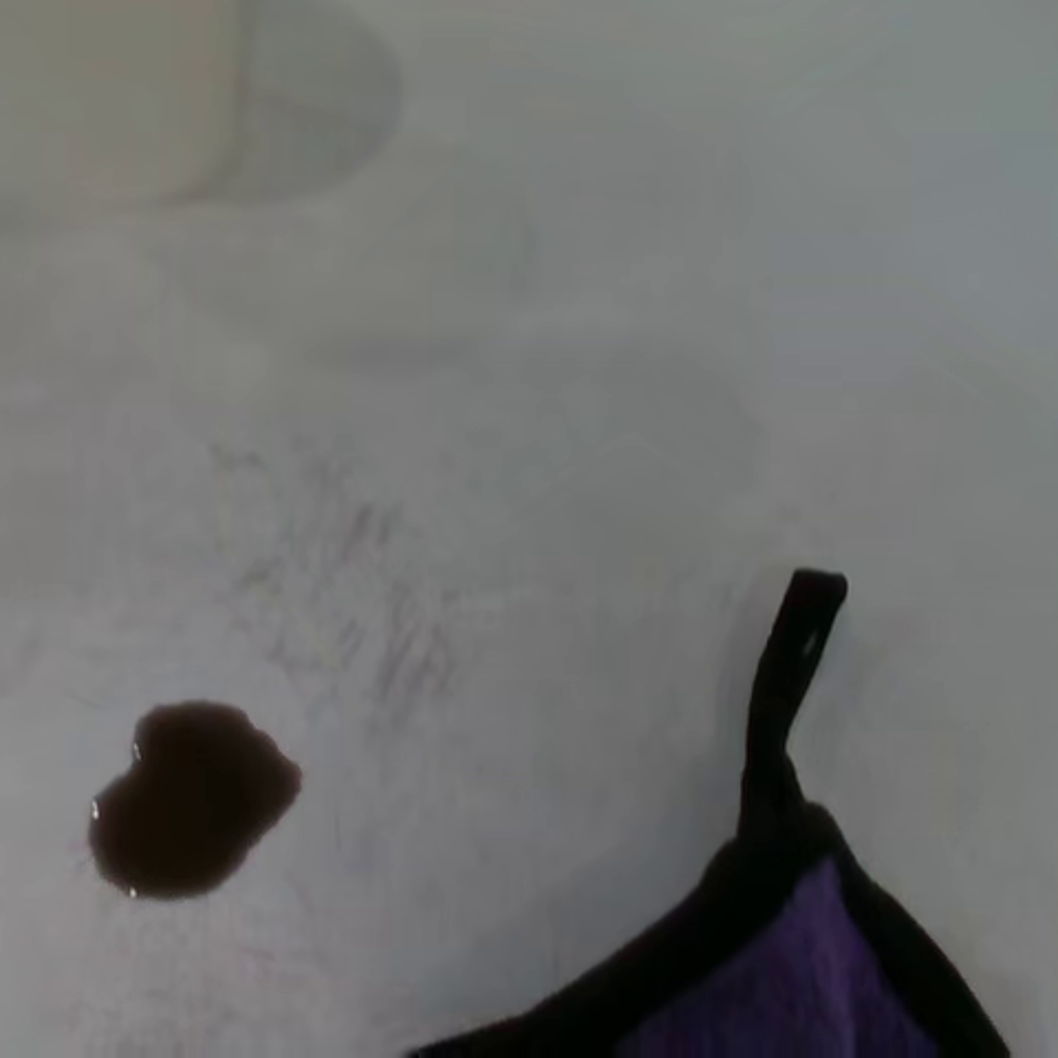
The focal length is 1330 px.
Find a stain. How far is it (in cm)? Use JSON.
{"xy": [190, 796], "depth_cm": 23.5}
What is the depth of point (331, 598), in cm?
25.8
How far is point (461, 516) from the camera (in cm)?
27.0
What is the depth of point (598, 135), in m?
0.33
